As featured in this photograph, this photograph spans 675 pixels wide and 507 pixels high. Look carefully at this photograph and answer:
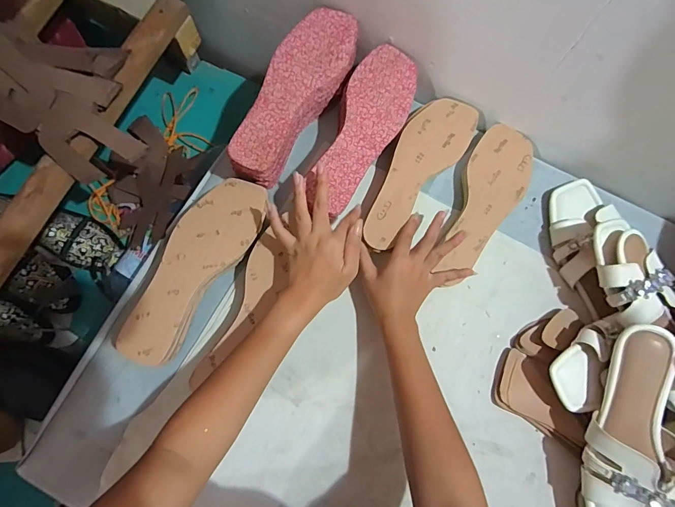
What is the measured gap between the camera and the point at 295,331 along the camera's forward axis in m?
0.41

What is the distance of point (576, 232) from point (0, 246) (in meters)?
0.73

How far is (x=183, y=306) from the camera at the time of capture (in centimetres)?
44.9

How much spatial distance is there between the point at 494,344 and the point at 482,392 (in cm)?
6.3

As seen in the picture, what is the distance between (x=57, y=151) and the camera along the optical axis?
477 mm

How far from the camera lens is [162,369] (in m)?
0.48

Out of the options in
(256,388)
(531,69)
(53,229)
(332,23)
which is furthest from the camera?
(53,229)

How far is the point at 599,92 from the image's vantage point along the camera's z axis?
0.43 m

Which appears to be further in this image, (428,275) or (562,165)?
(562,165)

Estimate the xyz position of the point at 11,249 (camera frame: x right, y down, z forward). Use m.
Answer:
(-0.397, -0.005, 0.466)

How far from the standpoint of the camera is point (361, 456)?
47.2cm

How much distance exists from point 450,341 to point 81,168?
0.53 m

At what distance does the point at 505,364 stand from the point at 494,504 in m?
0.17

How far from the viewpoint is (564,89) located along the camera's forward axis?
0.45 metres

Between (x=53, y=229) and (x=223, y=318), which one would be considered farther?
(x=53, y=229)

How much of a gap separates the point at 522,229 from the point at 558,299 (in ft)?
0.35

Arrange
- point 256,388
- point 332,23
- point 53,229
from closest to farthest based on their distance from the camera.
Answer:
point 256,388 < point 332,23 < point 53,229

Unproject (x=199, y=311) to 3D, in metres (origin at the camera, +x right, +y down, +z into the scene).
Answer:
(-0.183, 0.077, 0.509)

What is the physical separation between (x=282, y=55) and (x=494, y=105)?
0.29 meters

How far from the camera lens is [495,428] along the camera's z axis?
1.591ft

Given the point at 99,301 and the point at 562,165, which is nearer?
the point at 562,165

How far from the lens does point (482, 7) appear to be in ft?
1.34

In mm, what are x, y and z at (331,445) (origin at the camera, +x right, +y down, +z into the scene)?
(-7, 237, 472)
